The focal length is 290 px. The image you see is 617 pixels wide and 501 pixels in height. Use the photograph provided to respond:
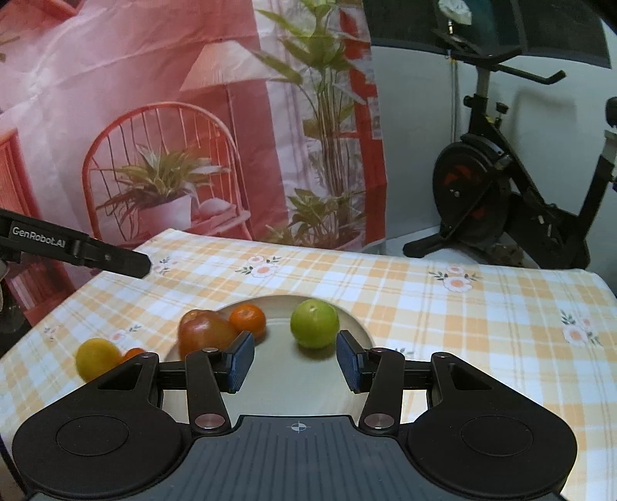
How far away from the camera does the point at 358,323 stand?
0.256m

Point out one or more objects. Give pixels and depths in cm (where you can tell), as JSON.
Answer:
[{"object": "green fruit", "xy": [314, 324], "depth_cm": 24.8}, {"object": "mandarin", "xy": [249, 319], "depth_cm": 27.9}, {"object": "red apple", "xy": [204, 332], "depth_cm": 23.2}, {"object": "yellow fruit", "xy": [96, 357], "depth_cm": 23.0}, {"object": "plate", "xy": [359, 328]}]

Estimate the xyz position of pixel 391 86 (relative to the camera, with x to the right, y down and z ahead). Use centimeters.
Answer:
(44.6, -85.0, 109.1)

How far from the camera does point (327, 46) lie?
65.4 centimetres

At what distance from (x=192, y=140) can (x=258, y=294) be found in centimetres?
47.9

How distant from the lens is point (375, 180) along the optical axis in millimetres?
922

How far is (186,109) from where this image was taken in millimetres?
581

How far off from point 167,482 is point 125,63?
76.3cm

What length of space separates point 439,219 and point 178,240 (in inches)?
55.07

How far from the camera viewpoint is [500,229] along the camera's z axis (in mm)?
960

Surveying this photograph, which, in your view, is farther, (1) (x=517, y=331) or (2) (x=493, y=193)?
(2) (x=493, y=193)

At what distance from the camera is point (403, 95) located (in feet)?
3.681

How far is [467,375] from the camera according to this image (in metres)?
0.073

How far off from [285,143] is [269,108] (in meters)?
0.114

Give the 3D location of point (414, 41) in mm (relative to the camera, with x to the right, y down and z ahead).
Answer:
(645, -1234, 1088)

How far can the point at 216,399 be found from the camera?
0.219 ft

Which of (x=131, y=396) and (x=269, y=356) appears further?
(x=269, y=356)

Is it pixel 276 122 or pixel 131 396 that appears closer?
pixel 131 396
